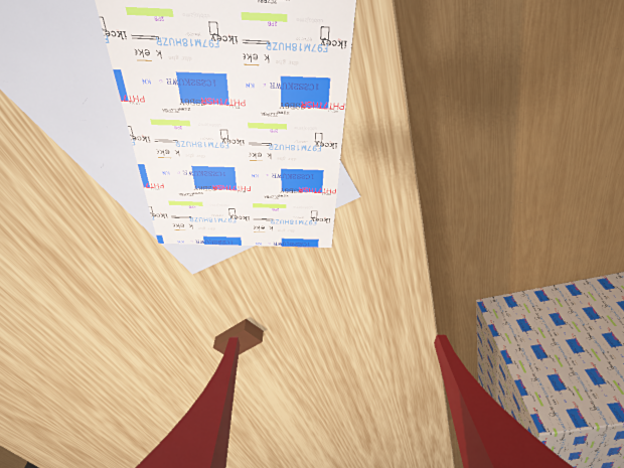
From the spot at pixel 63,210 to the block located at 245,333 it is 273 mm.
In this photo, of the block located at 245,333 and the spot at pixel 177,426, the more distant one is the block located at 245,333.
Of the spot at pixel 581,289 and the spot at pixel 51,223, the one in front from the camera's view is the spot at pixel 51,223.
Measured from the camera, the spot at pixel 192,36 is 321 mm away.
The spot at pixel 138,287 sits 506 mm from the camera.
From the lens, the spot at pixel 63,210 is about 429 mm away.
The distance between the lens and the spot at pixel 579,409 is 1151 mm.
